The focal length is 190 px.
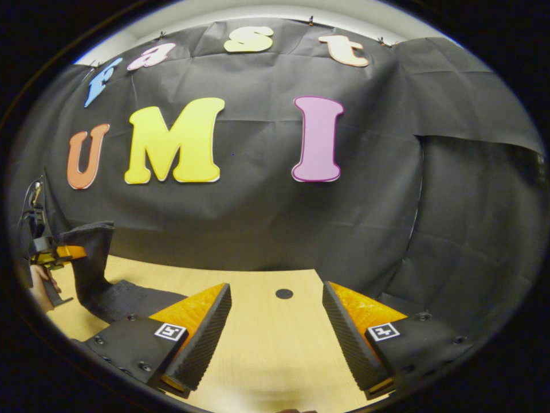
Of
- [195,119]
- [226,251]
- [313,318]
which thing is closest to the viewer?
[313,318]

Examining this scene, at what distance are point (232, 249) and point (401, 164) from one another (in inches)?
34.50

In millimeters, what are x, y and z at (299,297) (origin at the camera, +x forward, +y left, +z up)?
(564, -84, -358)

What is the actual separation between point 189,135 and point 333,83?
62.7 cm

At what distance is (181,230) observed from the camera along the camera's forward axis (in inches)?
26.04

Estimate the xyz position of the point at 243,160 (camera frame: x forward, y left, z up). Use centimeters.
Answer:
(62.9, 11.3, 18.4)

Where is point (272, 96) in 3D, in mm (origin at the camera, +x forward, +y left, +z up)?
(584, 11, 475)

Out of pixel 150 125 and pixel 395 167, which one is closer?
pixel 150 125

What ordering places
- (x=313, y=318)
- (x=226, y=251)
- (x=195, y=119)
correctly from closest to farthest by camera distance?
(x=313, y=318)
(x=195, y=119)
(x=226, y=251)

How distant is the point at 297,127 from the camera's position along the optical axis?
2.025 ft

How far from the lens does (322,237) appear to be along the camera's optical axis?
0.74 metres

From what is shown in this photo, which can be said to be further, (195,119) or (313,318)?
(195,119)

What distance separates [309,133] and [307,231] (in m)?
0.43

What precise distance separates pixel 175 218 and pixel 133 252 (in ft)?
1.08

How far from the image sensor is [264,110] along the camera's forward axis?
594 mm

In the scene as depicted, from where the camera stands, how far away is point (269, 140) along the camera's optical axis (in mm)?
620

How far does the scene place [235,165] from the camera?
0.63 metres

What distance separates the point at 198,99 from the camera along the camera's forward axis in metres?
0.55

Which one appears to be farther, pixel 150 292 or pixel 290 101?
pixel 290 101

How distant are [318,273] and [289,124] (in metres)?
0.73

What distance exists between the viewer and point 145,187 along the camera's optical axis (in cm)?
59.6

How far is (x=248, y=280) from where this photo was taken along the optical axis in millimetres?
667

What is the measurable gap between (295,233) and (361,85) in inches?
31.46
